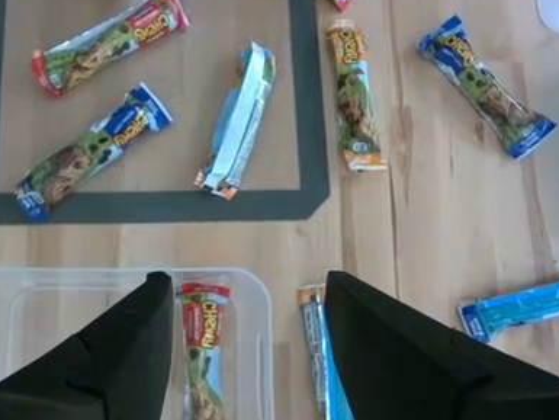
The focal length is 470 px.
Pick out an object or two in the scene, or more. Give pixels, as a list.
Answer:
- clear tub (16, 327)

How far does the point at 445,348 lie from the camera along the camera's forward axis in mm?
73

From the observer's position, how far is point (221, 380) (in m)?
0.35

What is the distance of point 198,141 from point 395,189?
16.9 cm

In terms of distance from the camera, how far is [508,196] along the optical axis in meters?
0.43

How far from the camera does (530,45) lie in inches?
18.26

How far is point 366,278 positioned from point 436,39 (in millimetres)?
212

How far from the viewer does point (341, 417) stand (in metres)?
0.35

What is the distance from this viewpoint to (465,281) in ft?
1.33

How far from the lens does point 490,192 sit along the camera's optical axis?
0.43m

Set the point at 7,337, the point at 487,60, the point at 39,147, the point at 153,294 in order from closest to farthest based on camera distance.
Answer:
the point at 153,294, the point at 7,337, the point at 39,147, the point at 487,60

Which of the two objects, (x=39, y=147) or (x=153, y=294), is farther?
(x=39, y=147)

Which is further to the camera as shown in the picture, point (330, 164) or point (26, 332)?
point (330, 164)

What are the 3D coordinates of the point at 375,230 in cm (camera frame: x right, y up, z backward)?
(7.6, -1.7, -40.0)

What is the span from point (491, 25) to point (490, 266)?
0.724ft

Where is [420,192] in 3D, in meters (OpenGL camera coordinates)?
(0.115, 0.014, -0.414)

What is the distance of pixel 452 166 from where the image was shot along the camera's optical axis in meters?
0.42

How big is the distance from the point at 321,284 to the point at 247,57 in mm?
191
